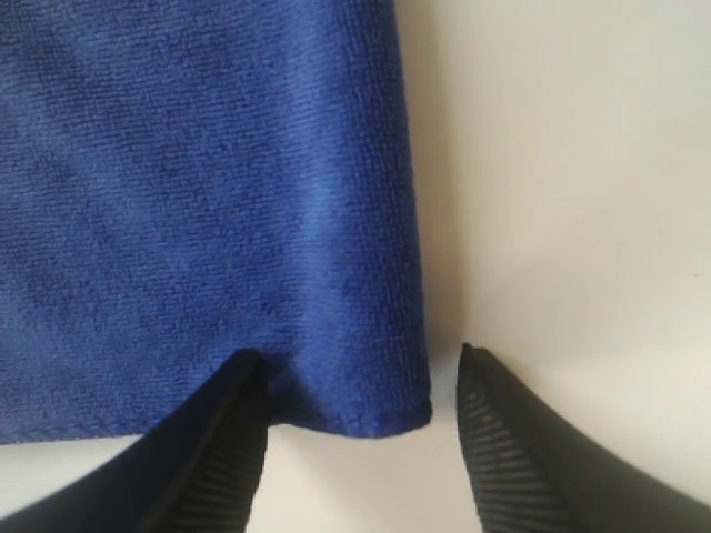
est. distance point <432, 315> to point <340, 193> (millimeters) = 36
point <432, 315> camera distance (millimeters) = 123
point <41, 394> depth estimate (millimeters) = 130
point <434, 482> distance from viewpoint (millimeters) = 128
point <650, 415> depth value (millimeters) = 119
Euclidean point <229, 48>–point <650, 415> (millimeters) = 119
